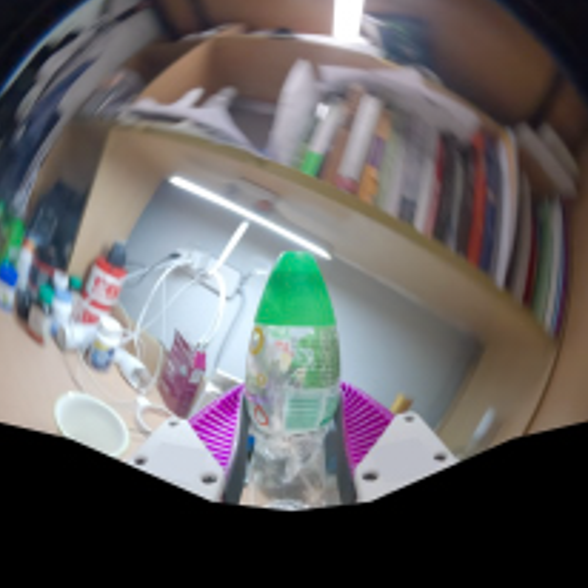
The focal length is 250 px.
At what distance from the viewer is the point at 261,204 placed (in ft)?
1.155

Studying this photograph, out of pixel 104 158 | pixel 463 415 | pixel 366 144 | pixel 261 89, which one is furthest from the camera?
pixel 261 89

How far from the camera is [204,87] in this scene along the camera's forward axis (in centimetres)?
45.9

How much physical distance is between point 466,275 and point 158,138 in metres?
0.503

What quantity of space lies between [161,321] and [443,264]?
2.275 feet

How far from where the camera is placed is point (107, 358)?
1.222 feet

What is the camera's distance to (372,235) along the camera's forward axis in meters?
0.311

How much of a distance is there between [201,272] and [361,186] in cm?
49.4

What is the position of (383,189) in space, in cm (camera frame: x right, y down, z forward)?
(12.8, -14.7, 31.6)

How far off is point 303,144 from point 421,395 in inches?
26.52

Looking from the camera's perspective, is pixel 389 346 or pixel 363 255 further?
pixel 389 346

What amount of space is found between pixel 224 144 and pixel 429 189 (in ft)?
0.990

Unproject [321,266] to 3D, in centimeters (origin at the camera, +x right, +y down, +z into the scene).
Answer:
(7.1, -7.0, 64.6)

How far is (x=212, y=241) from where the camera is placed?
26.42 inches

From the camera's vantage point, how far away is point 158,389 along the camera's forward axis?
46.9cm

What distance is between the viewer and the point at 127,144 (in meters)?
0.380

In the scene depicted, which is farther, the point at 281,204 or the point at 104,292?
the point at 104,292

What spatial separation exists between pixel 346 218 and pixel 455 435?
21.66 inches

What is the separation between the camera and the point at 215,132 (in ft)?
0.777

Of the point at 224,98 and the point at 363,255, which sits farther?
the point at 224,98

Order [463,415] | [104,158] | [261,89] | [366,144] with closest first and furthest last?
[366,144] → [104,158] → [463,415] → [261,89]

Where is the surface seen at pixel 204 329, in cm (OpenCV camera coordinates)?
(-24.5, 9.9, 64.9)

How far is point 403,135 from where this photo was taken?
12.93 inches
